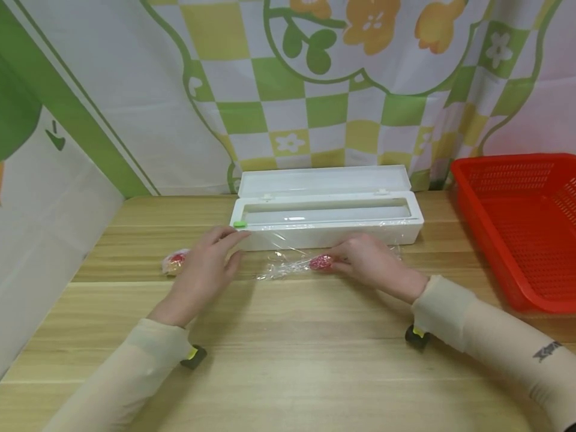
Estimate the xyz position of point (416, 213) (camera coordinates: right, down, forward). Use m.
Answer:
(0.229, -0.004, 0.502)

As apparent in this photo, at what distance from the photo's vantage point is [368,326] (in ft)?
1.481

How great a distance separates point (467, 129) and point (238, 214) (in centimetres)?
46.7

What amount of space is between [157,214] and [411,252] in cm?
54.7

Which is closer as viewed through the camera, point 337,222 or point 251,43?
point 251,43

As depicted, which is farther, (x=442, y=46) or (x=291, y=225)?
(x=291, y=225)

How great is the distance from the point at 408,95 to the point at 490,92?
13.6 centimetres

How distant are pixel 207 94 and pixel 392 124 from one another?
0.317 m

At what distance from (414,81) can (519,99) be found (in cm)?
18.8

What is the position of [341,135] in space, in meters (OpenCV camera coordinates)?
(0.106, -0.178, 0.574)

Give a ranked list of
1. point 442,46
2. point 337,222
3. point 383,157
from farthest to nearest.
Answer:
point 383,157 > point 337,222 > point 442,46

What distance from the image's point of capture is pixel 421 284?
377 millimetres

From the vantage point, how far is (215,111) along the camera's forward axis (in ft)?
1.682

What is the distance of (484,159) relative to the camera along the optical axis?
0.537 metres

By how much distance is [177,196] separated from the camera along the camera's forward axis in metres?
0.731

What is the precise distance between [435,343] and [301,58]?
50.3 cm

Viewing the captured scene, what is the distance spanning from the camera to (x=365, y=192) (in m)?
0.551

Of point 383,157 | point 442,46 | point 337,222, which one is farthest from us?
point 383,157

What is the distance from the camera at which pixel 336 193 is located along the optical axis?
1.827 ft

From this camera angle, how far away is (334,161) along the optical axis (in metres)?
0.632

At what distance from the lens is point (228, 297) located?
0.513m

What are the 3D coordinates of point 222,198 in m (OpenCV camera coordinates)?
(-0.149, -0.046, 0.715)
